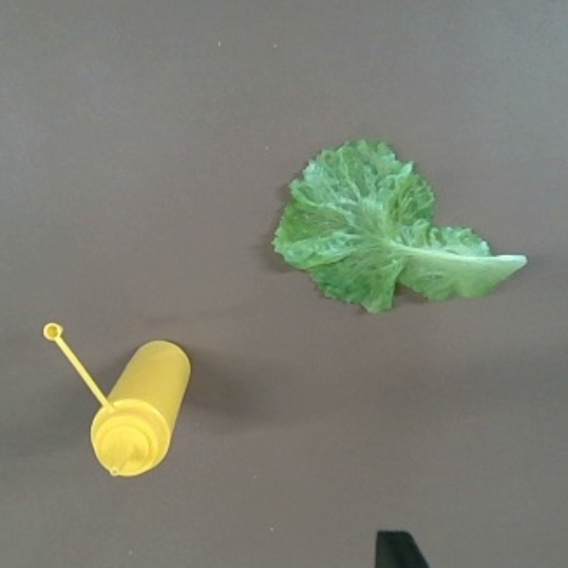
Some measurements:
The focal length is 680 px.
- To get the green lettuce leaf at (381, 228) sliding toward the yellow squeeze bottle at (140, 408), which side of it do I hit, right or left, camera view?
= right
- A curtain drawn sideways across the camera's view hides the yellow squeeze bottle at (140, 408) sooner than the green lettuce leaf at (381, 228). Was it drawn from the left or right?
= left
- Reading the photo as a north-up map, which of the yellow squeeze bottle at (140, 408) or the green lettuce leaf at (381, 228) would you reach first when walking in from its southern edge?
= the yellow squeeze bottle
